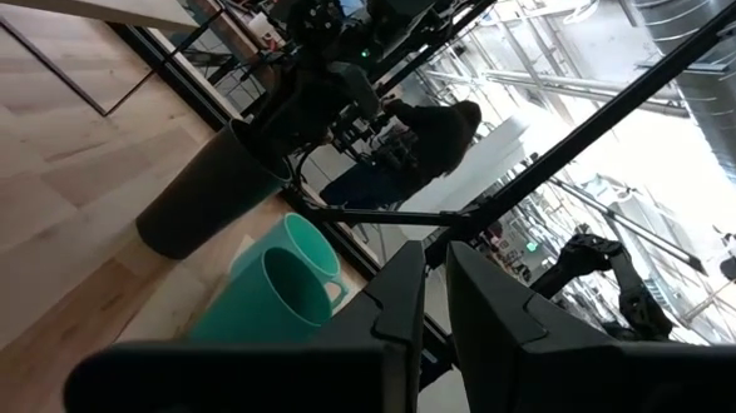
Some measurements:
**If a conveyor moved the teal cup seen at (271, 307) sideways until it reached the gripper, would it carry the teal cup seen at (271, 307) left or right in the camera image?
(A) left (B) right**
B

**Suppose a camera move to centre the black cup seen at (235, 174) is too large. Which side of centre will the black cup seen at (235, 174) end up on, left or right?
(A) left (B) right**
B

